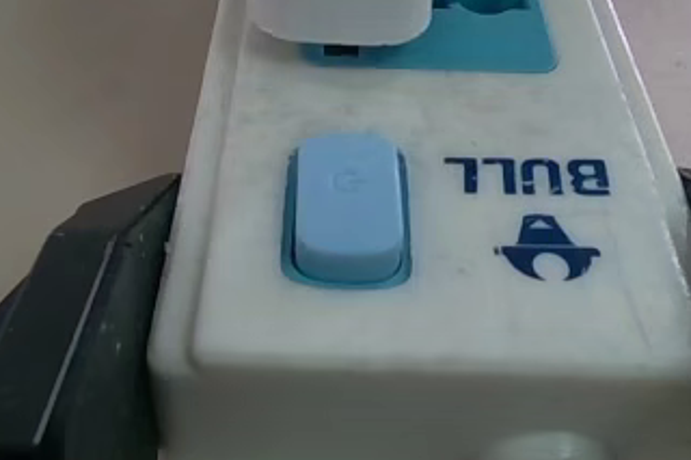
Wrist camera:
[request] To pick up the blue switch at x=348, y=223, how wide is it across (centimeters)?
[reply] 1.2 cm
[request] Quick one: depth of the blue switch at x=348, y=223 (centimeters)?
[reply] 8.4 cm
